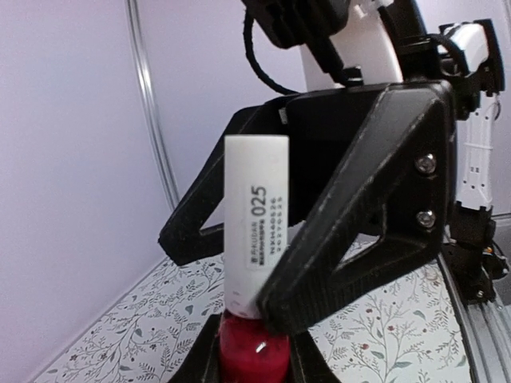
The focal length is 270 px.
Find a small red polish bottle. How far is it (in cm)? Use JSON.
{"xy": [252, 351], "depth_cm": 6.0}
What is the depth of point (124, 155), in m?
0.685
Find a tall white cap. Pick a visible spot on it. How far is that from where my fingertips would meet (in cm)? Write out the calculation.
Where the fingertips would meet: at (253, 325), depth ~ 9.4 cm
Tall white cap: at (255, 223), depth ~ 5.9 cm
Forward = object depth - fingertip depth = 5.9 - 9.4 = -3.5 cm
Right of the fingertips ~ 0.0 cm
Down from the fingertips ~ -4.4 cm
Straight-line distance = sqrt(forward**2 + right**2 + down**2) = sqrt((-3.5)**2 + 0.0**2 + (-4.4)**2) = 5.6 cm
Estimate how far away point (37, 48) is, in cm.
41.8
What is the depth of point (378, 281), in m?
0.073
